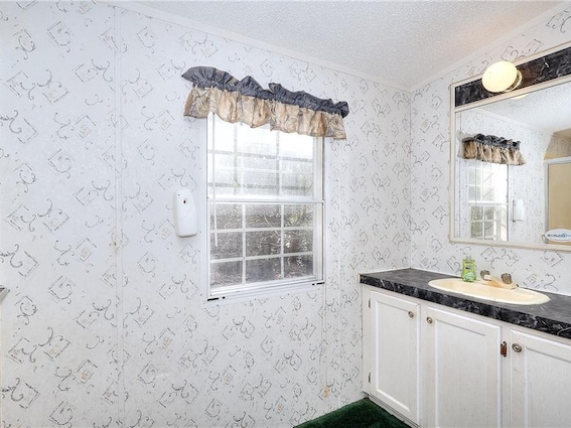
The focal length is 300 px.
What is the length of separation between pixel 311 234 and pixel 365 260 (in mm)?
509

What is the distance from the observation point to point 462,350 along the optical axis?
1.75 metres

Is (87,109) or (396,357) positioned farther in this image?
(396,357)

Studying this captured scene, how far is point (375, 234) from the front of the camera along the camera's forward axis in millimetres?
2465

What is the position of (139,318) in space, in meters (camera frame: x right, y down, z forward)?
(-0.77, 0.55, 1.56)

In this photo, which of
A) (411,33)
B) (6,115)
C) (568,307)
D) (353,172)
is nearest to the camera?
(6,115)

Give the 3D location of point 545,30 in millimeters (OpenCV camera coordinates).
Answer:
(1547, -1095, 1895)

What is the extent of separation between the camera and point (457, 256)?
2.35m

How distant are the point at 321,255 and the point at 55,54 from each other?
6.21 feet

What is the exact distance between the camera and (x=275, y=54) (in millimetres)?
1996

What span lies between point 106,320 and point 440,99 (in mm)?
2723

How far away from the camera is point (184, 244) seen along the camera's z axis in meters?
1.69

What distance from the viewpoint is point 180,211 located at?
1.59m

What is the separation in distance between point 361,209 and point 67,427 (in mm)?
2160

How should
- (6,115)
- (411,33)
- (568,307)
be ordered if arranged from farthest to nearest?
(411,33), (568,307), (6,115)

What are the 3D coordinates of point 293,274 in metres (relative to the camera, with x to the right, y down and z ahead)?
(0.05, 0.43, 2.17)

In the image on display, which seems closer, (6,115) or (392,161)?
(6,115)

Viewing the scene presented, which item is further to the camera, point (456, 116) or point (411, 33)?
point (456, 116)

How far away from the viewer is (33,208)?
1340mm

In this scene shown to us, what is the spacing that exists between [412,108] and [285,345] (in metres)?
2.18

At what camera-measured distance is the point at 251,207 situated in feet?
6.49

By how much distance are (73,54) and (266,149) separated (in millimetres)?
1131

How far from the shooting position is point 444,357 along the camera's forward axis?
1844mm
